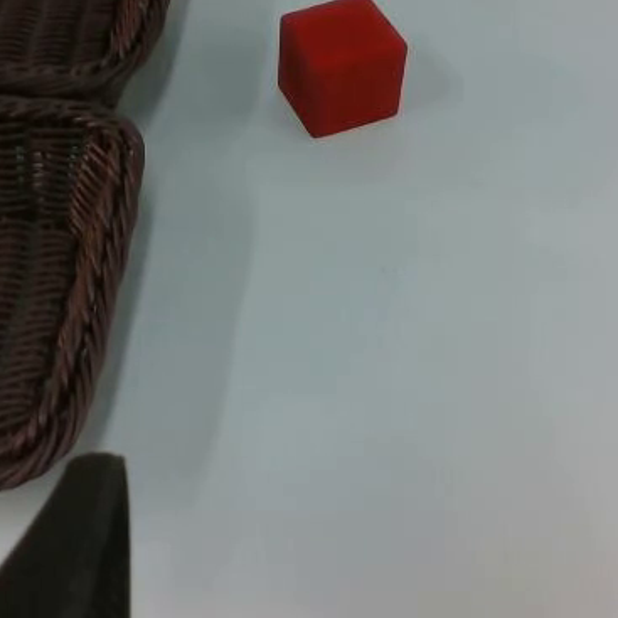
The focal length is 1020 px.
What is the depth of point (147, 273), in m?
0.489
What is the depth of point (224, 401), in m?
0.440
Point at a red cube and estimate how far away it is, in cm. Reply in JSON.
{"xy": [340, 49], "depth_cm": 51.4}
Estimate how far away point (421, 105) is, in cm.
55.2
